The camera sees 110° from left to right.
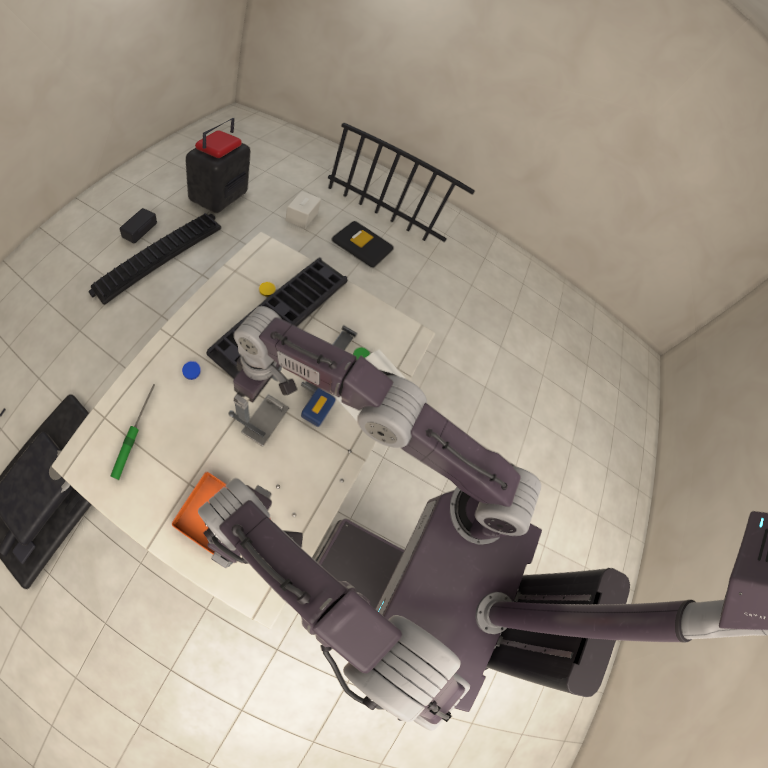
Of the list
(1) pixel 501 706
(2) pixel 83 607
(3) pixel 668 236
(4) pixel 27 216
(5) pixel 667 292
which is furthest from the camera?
(5) pixel 667 292

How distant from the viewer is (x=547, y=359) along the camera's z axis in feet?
8.20

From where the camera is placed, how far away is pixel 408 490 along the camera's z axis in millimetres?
1849

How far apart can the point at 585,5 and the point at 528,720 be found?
3952mm

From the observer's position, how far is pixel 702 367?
238.1cm

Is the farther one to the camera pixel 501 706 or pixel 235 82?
pixel 235 82

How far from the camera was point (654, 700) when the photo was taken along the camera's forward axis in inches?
49.62

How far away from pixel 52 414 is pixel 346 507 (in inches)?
58.21

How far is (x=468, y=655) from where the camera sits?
25.34 inches

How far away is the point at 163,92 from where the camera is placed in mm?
2076

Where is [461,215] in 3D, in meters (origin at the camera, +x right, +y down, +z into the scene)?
(0.610, -1.326, 2.908)

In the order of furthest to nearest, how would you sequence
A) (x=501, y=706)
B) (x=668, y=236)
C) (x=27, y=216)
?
(x=668, y=236) > (x=27, y=216) > (x=501, y=706)

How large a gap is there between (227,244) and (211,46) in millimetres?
1848

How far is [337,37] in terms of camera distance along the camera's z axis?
2.12 metres

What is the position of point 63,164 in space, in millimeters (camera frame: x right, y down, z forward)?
(-2070, -1418, 1704)

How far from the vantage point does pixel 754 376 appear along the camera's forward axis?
5.931ft

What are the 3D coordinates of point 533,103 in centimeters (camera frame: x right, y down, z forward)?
(97.2, -182.4, 201.9)

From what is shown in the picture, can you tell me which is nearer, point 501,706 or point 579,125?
point 501,706

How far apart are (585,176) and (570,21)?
1.09 metres

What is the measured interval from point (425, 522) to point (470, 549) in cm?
10.9

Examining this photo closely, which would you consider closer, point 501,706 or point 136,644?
point 136,644

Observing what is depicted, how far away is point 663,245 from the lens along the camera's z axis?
2.29 metres

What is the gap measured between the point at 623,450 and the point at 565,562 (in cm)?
95.9
